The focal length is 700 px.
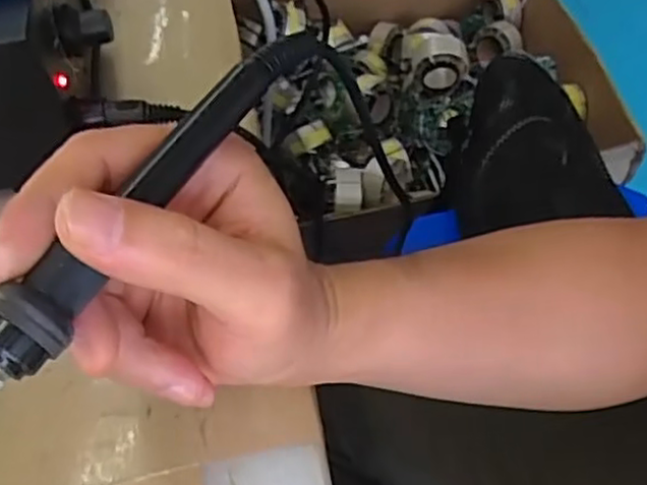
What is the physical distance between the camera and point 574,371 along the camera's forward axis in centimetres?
33.8

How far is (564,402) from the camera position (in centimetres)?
35.2

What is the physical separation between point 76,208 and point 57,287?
23mm

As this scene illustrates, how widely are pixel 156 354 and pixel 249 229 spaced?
5.0 centimetres

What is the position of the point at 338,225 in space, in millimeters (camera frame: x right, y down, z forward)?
(16, -14, 760)

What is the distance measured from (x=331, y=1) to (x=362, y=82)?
7.18 inches

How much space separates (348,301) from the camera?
26.7 cm

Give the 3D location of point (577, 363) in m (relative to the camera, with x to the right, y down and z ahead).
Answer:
(0.125, 0.061, 0.337)

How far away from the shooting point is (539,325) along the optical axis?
31.8cm

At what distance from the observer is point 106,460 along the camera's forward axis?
0.271 meters

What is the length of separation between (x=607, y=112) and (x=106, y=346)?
0.866 meters

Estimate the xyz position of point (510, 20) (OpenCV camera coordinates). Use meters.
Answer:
(0.268, -0.309, 1.049)

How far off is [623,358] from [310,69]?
71.7 centimetres

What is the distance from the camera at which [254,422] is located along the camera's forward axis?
0.283 m

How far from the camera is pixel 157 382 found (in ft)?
0.729

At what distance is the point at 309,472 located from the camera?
0.909 feet

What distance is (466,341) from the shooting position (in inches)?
11.94
